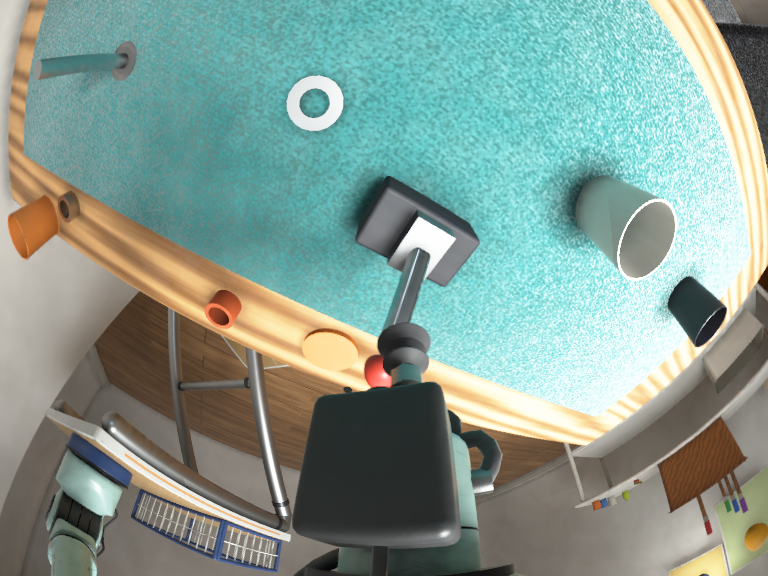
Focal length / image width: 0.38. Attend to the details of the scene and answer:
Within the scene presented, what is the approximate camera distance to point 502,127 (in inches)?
8.94

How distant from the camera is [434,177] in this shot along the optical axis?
0.260m

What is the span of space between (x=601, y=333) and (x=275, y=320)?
0.497 meters

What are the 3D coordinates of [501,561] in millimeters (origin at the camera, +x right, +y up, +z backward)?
(1465, -3410, -2299)

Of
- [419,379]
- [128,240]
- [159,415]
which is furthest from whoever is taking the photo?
[159,415]

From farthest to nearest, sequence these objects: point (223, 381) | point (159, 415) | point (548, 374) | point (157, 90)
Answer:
point (159, 415) → point (223, 381) → point (548, 374) → point (157, 90)

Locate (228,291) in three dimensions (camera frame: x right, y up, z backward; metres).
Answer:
(-0.207, -0.005, -0.352)

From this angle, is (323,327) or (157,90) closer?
(157,90)

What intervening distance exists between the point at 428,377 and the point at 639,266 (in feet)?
1.098

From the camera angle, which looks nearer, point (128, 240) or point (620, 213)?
point (620, 213)

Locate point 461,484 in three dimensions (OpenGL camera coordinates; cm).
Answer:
(2.1, -5.3, -6.5)

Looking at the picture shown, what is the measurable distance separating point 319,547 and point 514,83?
3.478m

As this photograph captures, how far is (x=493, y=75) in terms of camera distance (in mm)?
199

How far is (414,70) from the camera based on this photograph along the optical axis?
0.203 meters

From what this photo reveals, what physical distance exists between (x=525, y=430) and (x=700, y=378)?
248.2 cm

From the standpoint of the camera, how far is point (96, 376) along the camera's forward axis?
187.1cm

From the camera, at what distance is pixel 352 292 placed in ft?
1.112

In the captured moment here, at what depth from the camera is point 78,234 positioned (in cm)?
29.6

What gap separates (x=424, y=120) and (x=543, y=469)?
380.4 centimetres

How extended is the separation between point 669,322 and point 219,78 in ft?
2.510

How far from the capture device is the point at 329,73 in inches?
8.06

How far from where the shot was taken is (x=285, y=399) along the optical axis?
5.932 feet

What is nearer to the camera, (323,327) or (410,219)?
(410,219)
